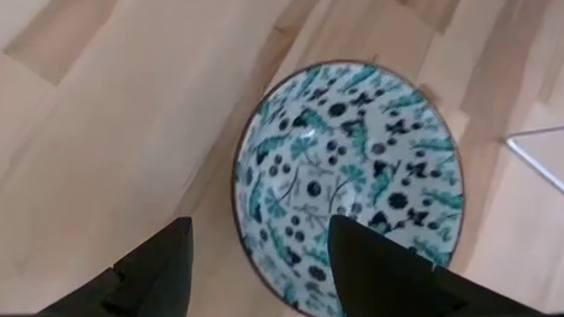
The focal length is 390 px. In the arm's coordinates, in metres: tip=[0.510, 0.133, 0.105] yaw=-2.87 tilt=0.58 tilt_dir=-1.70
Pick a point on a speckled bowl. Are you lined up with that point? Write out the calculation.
Speckled bowl: at (348, 147)
Where the gripper would land: (197, 231)
Gap right in the image ≈ 0.084 m
Gap up in the image ≈ 0.048 m
Image right, in the arm's axes = (cos(yaw), sin(yaw)) = (cos(-2.87), sin(-2.87)) = (-0.963, -0.268)
Image up, in the arm's axes = (-sin(yaw), cos(yaw)) = (0.268, -0.963)
Move = gap right · image right + gap up · image up = 0.084 · (-0.963, -0.268) + 0.048 · (0.268, -0.963) = (-0.068, -0.069) m
Goal = tip + move = (0.510, 0.133) + (-0.068, -0.069) = (0.442, 0.064) m
Distance to move = √((-0.068)² + (-0.069)²) = 0.097 m
Lined up (within 0.02 m)? 0.097 ≥ 0.02, so no
